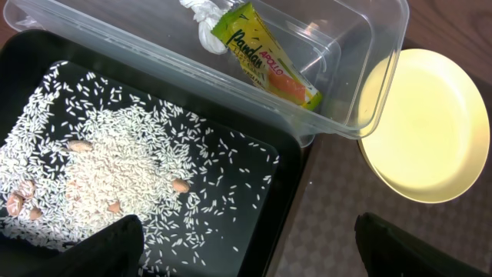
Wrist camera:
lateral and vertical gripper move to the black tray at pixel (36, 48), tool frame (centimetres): left: 18.6; up: 4.7
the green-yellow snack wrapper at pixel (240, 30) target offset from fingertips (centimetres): left: 0.6; up: 6.1; forward: 17.9
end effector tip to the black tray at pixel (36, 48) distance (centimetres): 25.0
